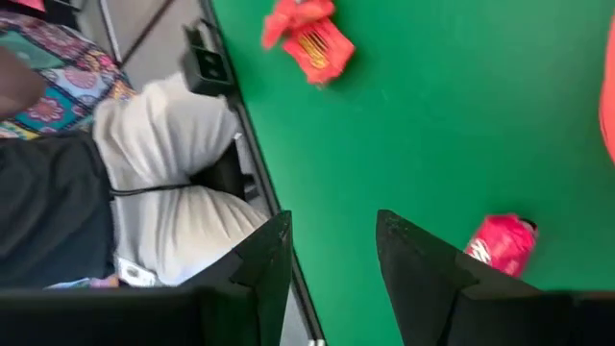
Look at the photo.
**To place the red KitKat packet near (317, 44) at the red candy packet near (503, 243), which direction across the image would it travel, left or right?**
right

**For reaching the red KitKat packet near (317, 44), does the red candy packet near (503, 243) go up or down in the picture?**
up

